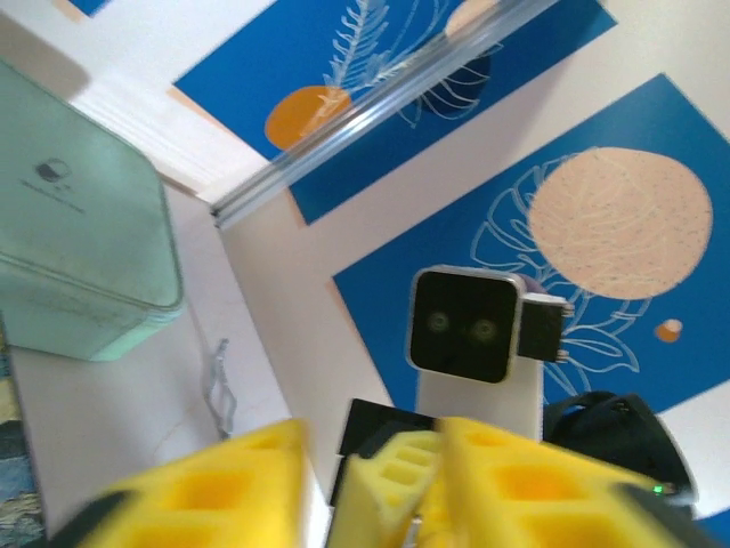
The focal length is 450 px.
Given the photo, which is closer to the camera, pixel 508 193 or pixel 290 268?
pixel 508 193

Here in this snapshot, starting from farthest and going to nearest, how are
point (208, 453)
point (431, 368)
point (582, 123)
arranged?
point (582, 123), point (431, 368), point (208, 453)

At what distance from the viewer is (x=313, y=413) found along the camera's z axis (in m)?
0.750

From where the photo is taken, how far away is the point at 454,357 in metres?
0.179

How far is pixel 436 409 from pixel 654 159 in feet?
2.167

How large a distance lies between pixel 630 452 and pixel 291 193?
2.438 ft

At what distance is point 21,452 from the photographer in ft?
0.783

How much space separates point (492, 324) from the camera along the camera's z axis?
174 millimetres

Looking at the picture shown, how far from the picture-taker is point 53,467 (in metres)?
0.333

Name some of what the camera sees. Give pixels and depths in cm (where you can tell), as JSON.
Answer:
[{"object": "key", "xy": [413, 532]}, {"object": "bent wire", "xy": [219, 389]}, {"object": "mint-green case", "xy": [80, 252], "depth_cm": 35.4}]

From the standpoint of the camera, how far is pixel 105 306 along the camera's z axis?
356 mm

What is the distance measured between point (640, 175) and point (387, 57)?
44.4 centimetres

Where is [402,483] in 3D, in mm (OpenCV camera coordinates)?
(10, 58, 121)

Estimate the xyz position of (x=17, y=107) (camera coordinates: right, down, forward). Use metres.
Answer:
(-0.297, -0.139, 0.378)

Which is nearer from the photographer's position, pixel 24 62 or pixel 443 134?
pixel 24 62

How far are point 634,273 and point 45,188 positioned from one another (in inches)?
27.99

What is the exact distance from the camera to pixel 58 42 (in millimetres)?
509

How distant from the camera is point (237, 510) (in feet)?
0.197
